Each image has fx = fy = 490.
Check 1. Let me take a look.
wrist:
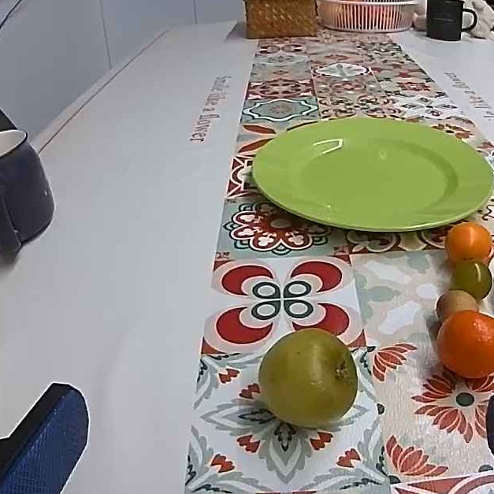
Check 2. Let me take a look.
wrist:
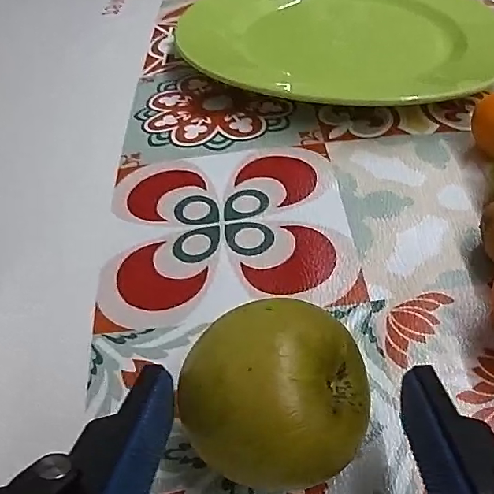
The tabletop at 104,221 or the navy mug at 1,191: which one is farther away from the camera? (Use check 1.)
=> The tabletop
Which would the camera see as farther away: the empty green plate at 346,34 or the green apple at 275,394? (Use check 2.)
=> The empty green plate
